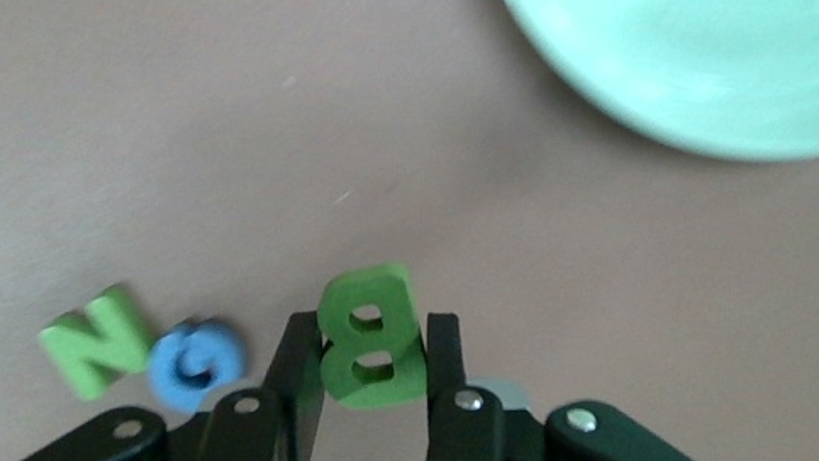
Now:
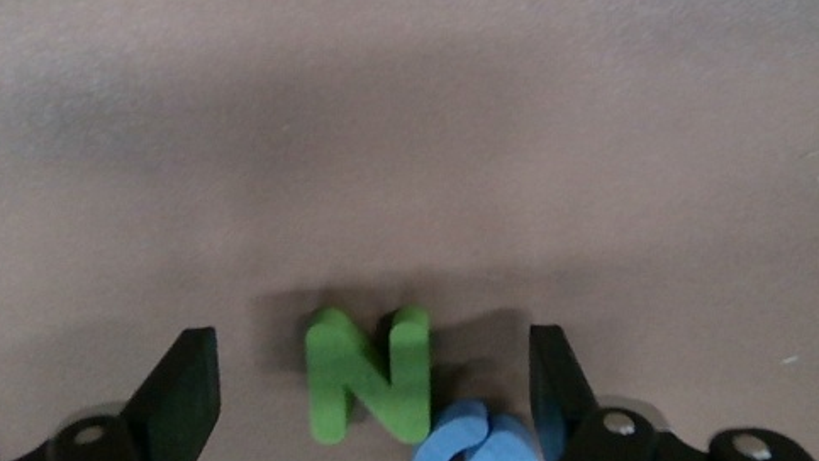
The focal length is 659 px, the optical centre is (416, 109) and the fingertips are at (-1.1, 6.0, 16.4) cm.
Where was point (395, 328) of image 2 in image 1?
[89, 306]
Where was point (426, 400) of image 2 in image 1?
[138, 341]
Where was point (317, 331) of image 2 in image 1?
[47, 332]
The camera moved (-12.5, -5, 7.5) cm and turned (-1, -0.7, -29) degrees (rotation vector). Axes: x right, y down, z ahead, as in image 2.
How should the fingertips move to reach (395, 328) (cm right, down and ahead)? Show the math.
Same point in image 1: (89, 306)
Lens distortion: small
Corrected for the turn = (89, 306) rotated by (1, 0.7, 29) degrees = (49, 114)
Disparity in x = 49 - 395 = -346 px
Pixels from centre = 49 - 416 = -367 px
Depth = (focal length * move right - pixels from centre * move ahead) / disparity = (659 * (-12.5) - (-367) * 7.5) / (-346) = (-8237.5 - (-2752.5)) / (-346) = -5485 / (-346) = 15.9 cm
Right of the camera = (x - centre x) * depth / focal length = (395 - 416) * 15.9 / 659 = -0.5 cm
Down from the camera = (y - centre y) * depth / focal length = (328 - 109) * 15.9 / 659 = 5.3 cm
Offset = (right, down, depth) - fingertips = (-0.5, 5.3, 15.9) - (-1.1, 6.0, 16.4) = (0.6, -0.7, -0.5) cm
Between the fingers? yes
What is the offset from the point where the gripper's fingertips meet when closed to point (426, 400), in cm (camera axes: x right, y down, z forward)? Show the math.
Same point in image 1: (138, 341)
Lens distortion: small
Corrected for the turn = (138, 341) rotated by (1, 0.7, 29) degrees = (74, 167)
Disparity in x = 74 - 426 = -352 px
Pixels from centre = 74 - 416 = -342 px
Depth = (focal length * move right - pixels from centre * move ahead) / disparity = (659 * (-12.5) - (-342) * 7.5) / (-352) = (-8237.5 - (-2565)) / (-352) = -5672.5 / (-352) = 16.1 cm
Right of the camera = (x - centre x) * depth / focal length = (426 - 416) * 16.1 / 659 = 0.2 cm
Down from the camera = (y - centre y) * depth / focal length = (400 - 109) * 16.1 / 659 = 7.1 cm
Offset = (right, down, depth) - fingertips = (0.2, 7.1, 16.1) - (-1.1, 6.0, 16.4) = (1.3, 1.1, -0.3) cm
Between the fingers? maybe
